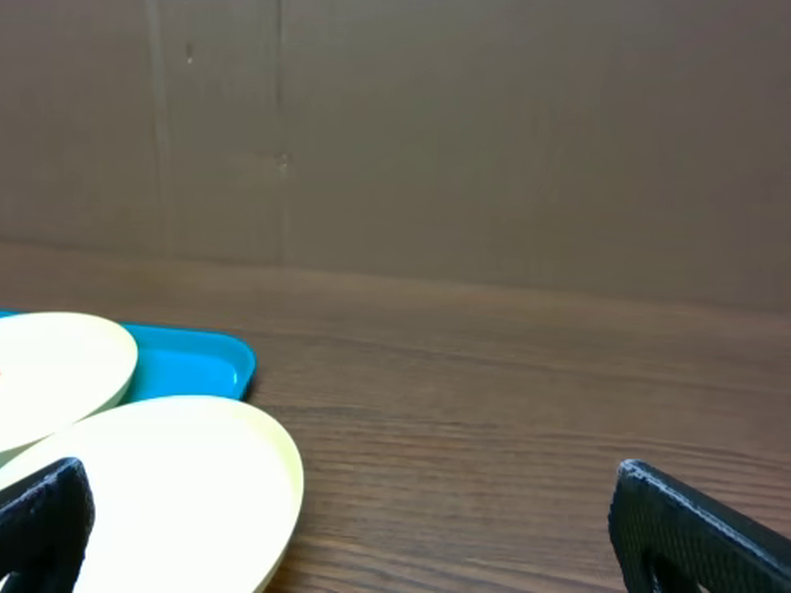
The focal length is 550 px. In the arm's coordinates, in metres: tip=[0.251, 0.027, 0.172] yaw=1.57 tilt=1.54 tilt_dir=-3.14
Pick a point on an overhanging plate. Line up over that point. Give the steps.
Overhanging plate: at (180, 483)
Where the gripper would land: below the picture
Gap right in the picture: about -0.098 m
Gap up in the picture: about 0.172 m
Picture right, in the arm's axes = (cos(yaw), sin(yaw)) = (cos(1.57), sin(1.57)) = (0.001, 1.000)
Picture up, in the arm's axes = (-sin(yaw), cos(yaw)) = (-1.000, 0.001)
Move = gap right * picture right + gap up * picture up = -0.098 * (0.001, 1.000) + 0.172 * (-1.000, 0.001) = (-0.172, -0.098) m
New position = tip + move = (0.251, 0.027) + (-0.172, -0.098) = (0.079, -0.071) m
Length of the move = sqrt((-0.172)^2 + (-0.098)^2) = 0.198 m
Lined up already (within 0.02 m)? 0.198 >= 0.02, so no
